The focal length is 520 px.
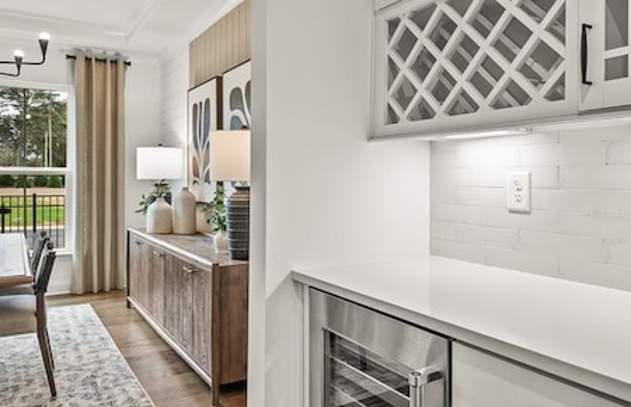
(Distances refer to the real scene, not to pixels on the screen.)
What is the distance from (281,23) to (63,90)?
15.0 ft

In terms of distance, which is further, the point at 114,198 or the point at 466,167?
the point at 114,198

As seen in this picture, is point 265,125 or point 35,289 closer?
point 265,125

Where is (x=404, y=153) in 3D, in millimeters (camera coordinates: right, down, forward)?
(333, -187, 1931)

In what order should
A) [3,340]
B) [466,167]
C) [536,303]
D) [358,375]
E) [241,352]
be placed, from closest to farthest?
[536,303] → [358,375] → [466,167] → [241,352] → [3,340]

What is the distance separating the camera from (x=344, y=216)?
1.81 metres

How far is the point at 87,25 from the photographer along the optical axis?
4.75m

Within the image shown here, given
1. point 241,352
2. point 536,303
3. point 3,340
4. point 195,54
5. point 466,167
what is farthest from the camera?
point 195,54

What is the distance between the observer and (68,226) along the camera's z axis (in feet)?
18.1

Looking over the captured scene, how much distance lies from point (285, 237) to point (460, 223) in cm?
65

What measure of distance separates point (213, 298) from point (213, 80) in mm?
2094

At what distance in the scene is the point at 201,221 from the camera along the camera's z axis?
4.38 metres

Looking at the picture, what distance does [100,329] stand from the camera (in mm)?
4039

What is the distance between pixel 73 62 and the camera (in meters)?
5.30

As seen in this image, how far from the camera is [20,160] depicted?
527cm

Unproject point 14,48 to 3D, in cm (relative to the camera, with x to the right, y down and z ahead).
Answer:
(-294, -152, 507)

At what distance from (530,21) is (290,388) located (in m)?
1.31

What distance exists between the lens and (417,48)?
1618mm

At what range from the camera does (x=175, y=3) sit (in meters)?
4.00

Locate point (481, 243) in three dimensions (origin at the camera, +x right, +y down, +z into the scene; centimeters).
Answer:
(58, 14, 180)

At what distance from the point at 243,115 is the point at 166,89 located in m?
2.34

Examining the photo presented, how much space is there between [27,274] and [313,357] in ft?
5.30
